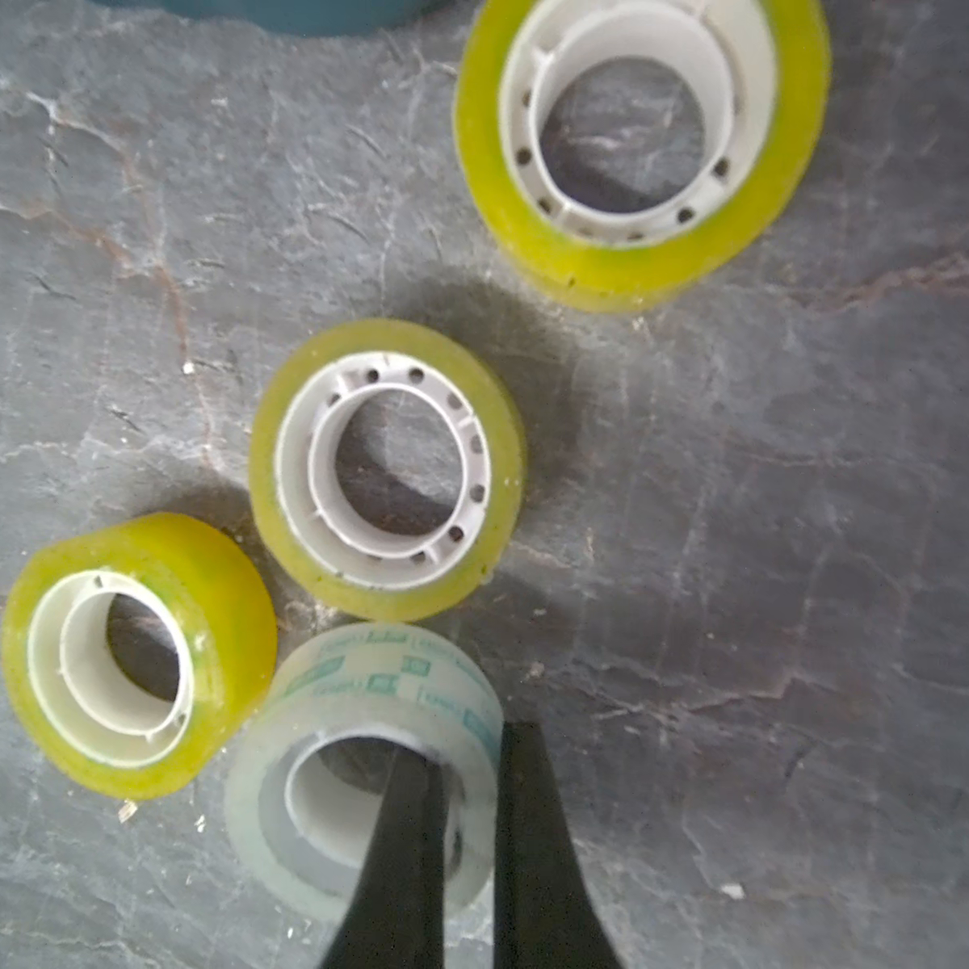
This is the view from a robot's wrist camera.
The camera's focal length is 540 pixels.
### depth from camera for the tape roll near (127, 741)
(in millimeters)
about 105 millimeters

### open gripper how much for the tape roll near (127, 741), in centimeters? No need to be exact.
about 5 centimeters

